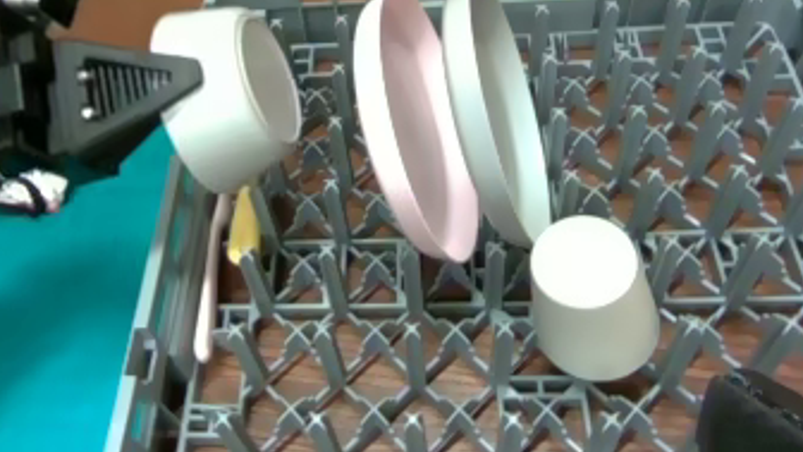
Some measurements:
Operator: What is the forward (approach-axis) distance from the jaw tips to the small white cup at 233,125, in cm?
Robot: 32.7 cm
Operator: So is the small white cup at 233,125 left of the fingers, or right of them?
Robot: left
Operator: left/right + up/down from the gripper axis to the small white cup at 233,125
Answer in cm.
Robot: left 6.0 cm and down 11.2 cm
